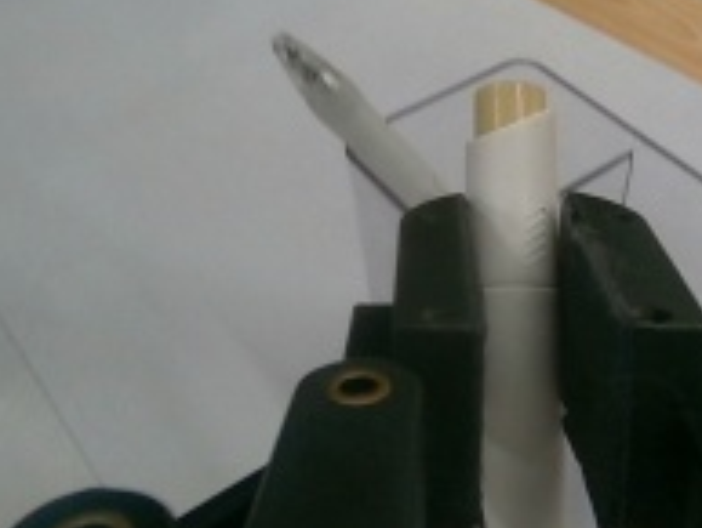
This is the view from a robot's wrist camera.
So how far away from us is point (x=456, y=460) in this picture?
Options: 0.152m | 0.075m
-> 0.075m
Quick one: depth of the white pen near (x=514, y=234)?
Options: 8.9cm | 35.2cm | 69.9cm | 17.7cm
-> 8.9cm
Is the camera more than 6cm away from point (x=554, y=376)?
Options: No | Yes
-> Yes
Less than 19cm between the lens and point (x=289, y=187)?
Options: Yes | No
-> No
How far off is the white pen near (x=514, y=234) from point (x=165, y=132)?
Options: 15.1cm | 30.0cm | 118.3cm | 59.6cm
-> 30.0cm
